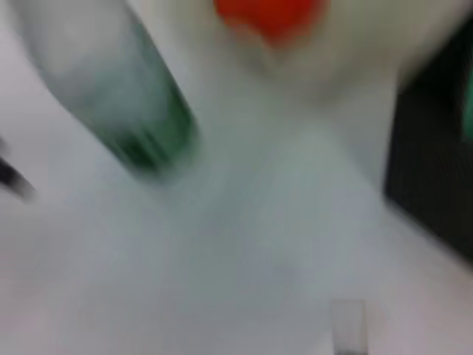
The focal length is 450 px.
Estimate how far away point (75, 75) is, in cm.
22.0
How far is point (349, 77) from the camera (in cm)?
34.0
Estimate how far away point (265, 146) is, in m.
0.33
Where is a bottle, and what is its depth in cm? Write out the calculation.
Location: (96, 57)
Edge pixels: (60, 102), (154, 44)
Size in pixels = √((154 - 60)² + (102 - 44)²) = 110 px
True size ≈ 5.8 cm
Depth = focal length × true size / size in pixels = 450 × 5.8 / 110 = 23.7 cm
